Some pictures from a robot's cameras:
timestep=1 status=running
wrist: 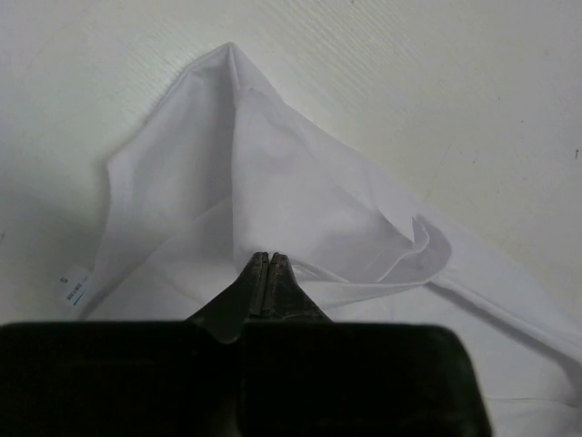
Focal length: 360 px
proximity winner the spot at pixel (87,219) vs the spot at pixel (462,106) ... The spot at pixel (87,219)
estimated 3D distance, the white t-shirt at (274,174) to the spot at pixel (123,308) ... 5.2 inches
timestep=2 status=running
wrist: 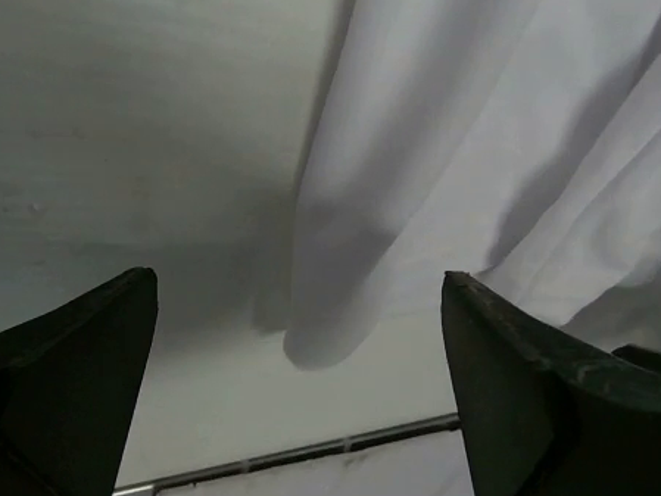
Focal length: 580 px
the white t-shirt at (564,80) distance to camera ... 7.1 inches
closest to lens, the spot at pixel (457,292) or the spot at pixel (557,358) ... The spot at pixel (557,358)
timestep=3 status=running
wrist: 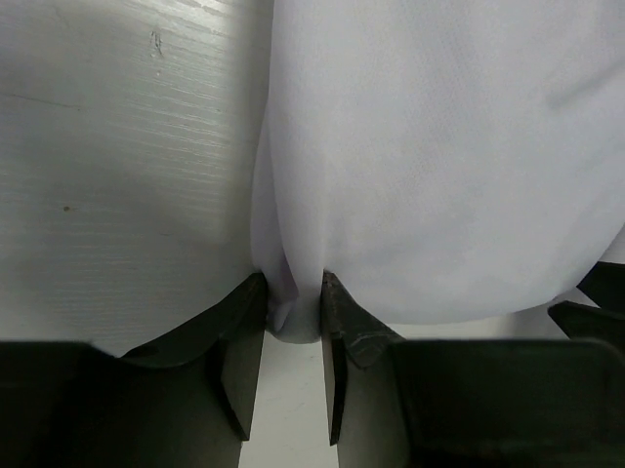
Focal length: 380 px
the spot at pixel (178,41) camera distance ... 4.0 inches
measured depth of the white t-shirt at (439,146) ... 5.8 inches
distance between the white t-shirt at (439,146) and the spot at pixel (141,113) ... 4.2 inches
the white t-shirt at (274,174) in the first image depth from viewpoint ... 9.8 inches
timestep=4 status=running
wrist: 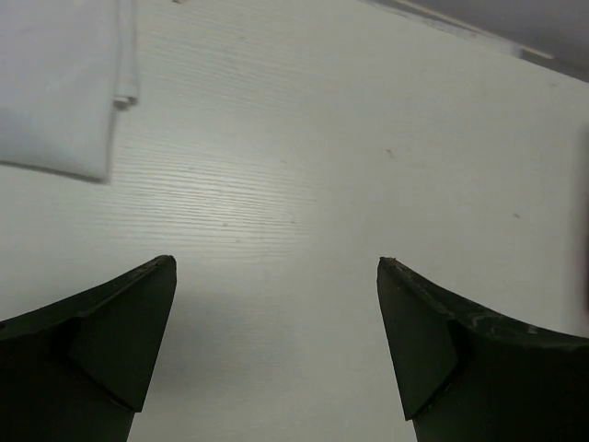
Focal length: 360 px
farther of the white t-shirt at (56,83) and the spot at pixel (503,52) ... The spot at pixel (503,52)
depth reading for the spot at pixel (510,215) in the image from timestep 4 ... 18.3 inches
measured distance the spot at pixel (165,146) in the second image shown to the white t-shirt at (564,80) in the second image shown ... 4.9 inches
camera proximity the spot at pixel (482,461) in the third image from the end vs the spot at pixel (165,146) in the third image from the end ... The spot at pixel (482,461) in the third image from the end
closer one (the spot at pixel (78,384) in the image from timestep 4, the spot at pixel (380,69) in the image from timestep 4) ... The spot at pixel (78,384) in the image from timestep 4
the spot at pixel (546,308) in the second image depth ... 10.7 inches
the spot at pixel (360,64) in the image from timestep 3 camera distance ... 4.8 inches
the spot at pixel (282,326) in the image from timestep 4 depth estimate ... 13.8 inches
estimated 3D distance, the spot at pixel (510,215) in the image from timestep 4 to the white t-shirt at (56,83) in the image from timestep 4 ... 20.5 inches
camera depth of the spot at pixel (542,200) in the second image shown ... 8.6 inches
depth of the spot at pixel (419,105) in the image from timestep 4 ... 16.8 inches
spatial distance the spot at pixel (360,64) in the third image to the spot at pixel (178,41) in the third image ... 2.2 inches
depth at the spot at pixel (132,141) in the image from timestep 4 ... 12.4 inches
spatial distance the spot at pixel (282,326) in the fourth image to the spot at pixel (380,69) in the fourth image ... 12.0 inches
